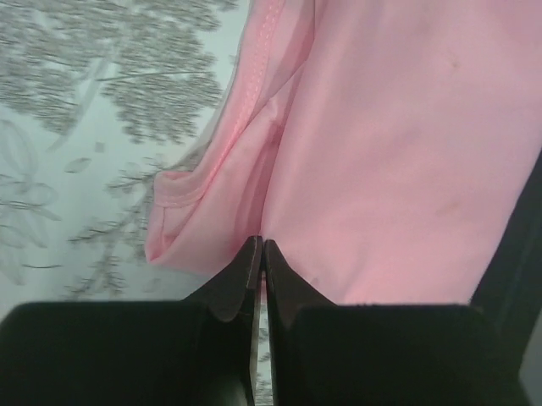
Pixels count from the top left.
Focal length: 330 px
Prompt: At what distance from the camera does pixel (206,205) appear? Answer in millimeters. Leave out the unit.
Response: 160

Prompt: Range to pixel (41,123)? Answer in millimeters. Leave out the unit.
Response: 126

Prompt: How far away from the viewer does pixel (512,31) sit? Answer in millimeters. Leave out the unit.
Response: 231

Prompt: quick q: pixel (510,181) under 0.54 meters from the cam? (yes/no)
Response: yes

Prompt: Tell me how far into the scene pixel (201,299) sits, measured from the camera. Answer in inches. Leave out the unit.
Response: 3.1

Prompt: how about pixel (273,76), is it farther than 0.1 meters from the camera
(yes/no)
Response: yes

